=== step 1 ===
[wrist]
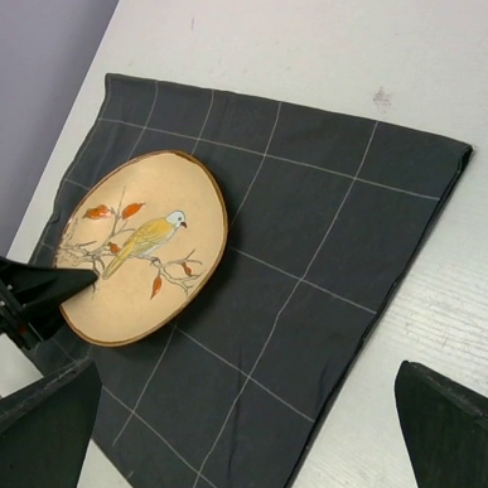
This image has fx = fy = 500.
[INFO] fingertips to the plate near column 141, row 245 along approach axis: 28.0 centimetres
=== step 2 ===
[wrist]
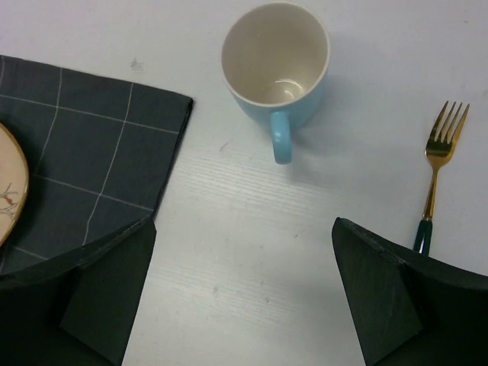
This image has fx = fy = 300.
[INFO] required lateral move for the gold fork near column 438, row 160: right
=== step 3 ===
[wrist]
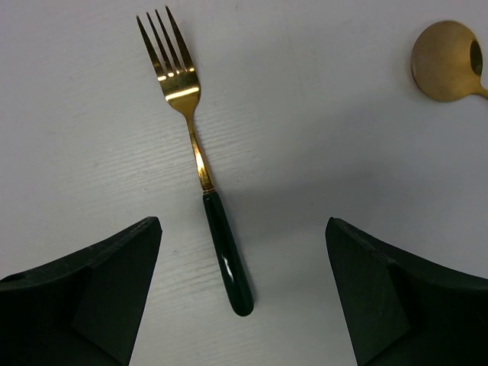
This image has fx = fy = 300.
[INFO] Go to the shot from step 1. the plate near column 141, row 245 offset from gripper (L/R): left by 10.3 centimetres
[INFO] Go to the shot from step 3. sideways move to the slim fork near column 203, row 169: left by 2.4 centimetres
